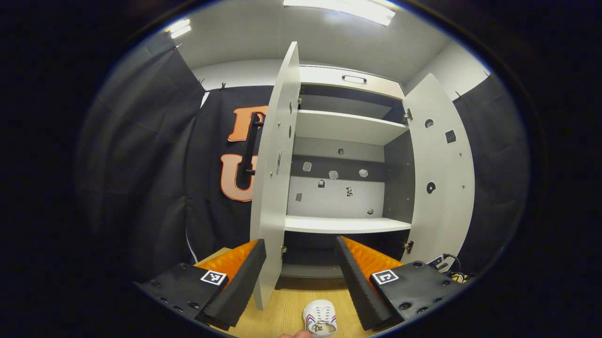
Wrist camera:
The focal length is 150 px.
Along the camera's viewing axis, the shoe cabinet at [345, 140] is 630 millimeters out.
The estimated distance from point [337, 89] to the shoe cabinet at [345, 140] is 254 millimeters.
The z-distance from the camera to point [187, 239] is 582 millimeters.
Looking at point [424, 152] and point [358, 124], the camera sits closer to point [424, 152].
